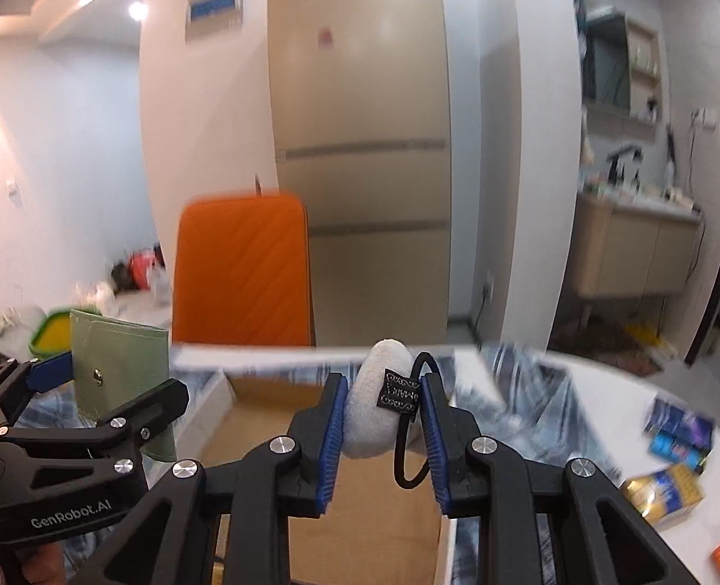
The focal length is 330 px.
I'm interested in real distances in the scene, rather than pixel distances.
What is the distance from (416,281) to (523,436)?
81.7cm

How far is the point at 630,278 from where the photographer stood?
41.06 inches

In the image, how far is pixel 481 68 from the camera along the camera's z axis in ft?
3.62

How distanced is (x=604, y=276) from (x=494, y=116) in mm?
773

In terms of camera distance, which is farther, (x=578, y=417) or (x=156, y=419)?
(x=578, y=417)

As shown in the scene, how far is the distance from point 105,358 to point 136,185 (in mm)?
3397

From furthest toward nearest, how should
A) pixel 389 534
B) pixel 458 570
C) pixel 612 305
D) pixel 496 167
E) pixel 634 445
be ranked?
pixel 612 305 → pixel 496 167 → pixel 634 445 → pixel 389 534 → pixel 458 570

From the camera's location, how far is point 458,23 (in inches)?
41.07

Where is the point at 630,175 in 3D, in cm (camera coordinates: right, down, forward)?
(135.9, -61.1, 117.2)

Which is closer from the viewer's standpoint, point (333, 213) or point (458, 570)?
point (458, 570)

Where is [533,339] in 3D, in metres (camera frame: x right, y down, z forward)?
(0.715, 0.196, 1.219)

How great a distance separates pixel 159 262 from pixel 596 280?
299.1 cm

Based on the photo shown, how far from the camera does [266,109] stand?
125.9cm

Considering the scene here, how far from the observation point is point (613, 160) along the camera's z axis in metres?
1.15

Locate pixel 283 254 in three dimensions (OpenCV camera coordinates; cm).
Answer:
(-13.5, -6.7, 56.5)

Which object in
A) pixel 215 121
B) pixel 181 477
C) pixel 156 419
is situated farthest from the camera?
pixel 215 121

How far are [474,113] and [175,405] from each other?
1.51 meters

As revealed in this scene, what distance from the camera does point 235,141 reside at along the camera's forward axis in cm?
132.9

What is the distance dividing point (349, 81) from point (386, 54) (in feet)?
0.43

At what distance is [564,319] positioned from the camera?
1.60 meters

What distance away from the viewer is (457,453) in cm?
6.9

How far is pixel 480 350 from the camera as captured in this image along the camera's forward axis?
398mm

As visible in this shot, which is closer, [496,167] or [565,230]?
[565,230]
